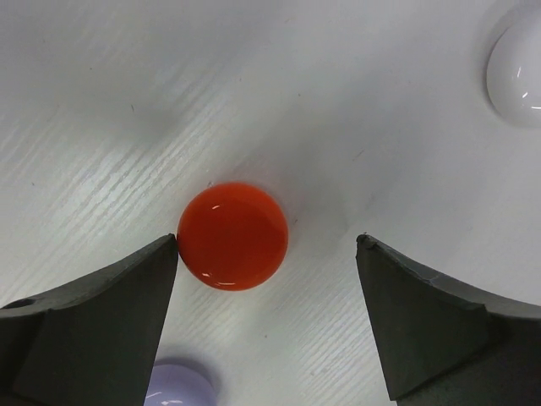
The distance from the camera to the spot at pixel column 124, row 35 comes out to 139mm.
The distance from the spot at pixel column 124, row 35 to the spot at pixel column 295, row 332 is 161mm.
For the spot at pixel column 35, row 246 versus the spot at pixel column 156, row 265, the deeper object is the spot at pixel column 35, row 246.
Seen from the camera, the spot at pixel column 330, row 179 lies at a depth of 156mm.
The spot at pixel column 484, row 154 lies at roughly 157mm from the camera.
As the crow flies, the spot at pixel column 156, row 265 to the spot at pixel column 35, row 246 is 77mm.
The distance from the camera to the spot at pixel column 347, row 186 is 157mm.
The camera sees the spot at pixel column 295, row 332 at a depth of 171mm.
